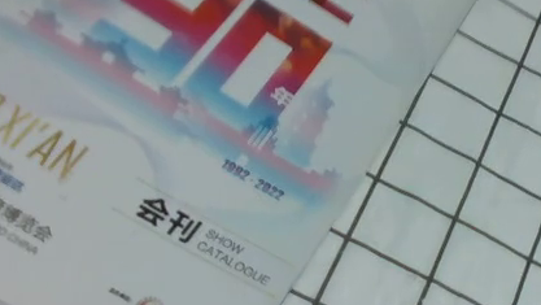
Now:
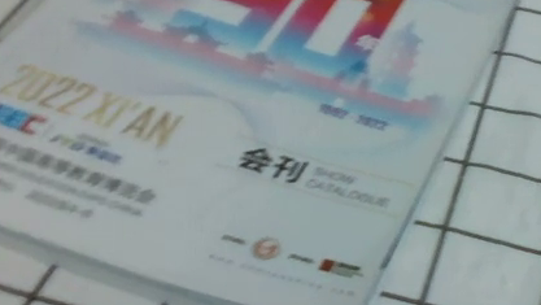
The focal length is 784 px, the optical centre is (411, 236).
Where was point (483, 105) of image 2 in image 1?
[376, 178]
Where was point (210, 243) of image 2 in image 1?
[97, 295]
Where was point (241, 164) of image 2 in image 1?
[139, 213]
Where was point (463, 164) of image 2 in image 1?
[345, 238]
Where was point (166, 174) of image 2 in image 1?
[64, 213]
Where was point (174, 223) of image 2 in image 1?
[65, 269]
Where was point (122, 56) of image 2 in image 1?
[37, 66]
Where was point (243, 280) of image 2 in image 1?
out of view
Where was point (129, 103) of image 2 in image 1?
[37, 124]
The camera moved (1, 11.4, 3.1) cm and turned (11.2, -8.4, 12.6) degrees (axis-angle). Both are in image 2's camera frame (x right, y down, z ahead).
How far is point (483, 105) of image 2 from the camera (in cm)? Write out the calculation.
Same point in image 1: (376, 178)
Lens distortion: small
Without the rotation = (376, 178) rotated by (-11.2, 8.4, -12.6) degrees = (496, 327)
Parallax in y = 327 − 105 = 222 px
Pixels from centre = 327 − 236 = 91 px
Depth = (focal length × move down − pixels from centre × move ahead) / parallax = (784 × 11.4 − 91 × 3.1) / 222 = (8937.6 − 282.1) / 222 = 8655.5 / 222 = 39.0 cm
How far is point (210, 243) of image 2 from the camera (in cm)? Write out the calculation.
Same point in image 1: (97, 295)
Lens distortion: small
Without the rotation = (97, 295) rotated by (-11.2, 8.4, -12.6) degrees = (250, 502)
Parallax in y = 502 − 243 = 259 px
Pixels from centre = 502 − 236 = 266 px
Depth = (focal length × move down − pixels from centre × move ahead) / parallax = (784 × 11.4 − 266 × 3.1) / 259 = (8937.6 − 824.6) / 259 = 8113 / 259 = 31.3 cm
